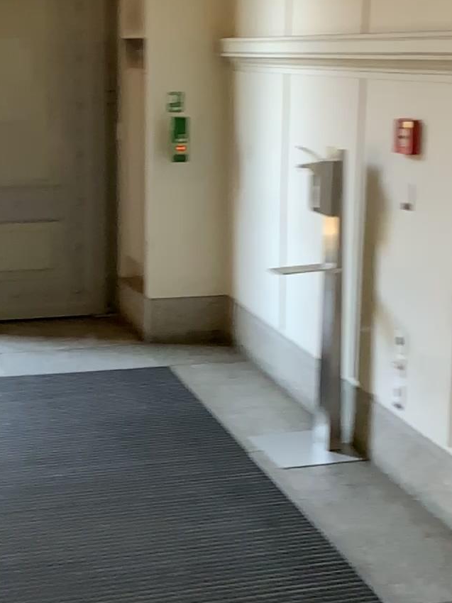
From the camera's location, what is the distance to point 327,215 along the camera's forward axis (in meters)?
4.94

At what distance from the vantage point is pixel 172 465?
4873 mm

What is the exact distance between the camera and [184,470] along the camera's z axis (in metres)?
4.81

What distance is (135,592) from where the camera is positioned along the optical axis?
3.73 m

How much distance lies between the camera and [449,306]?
410 cm

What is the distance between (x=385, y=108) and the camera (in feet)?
14.7

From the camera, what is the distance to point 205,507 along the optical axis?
4.44 m

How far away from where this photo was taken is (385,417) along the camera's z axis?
15.2 ft
